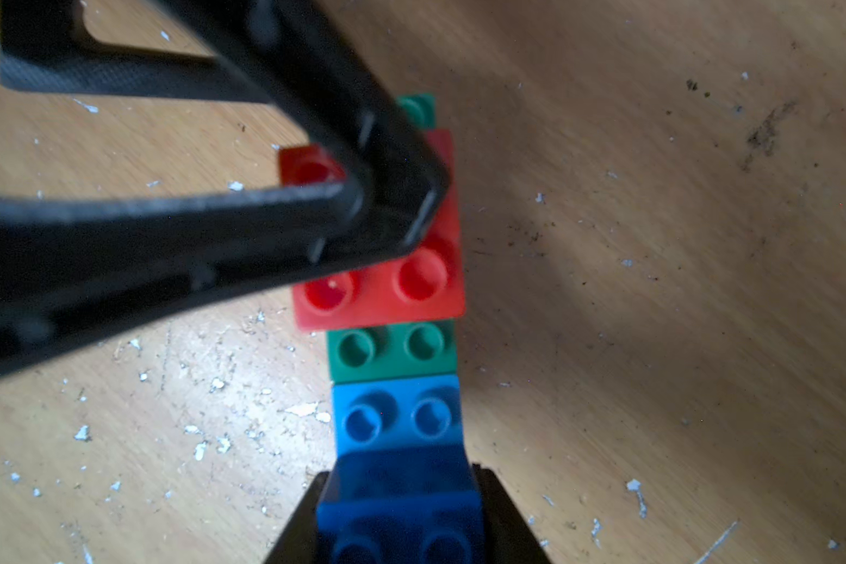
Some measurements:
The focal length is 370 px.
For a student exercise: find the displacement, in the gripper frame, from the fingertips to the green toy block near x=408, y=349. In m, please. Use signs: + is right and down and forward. +0.003, -0.037, +0.007
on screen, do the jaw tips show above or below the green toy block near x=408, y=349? below
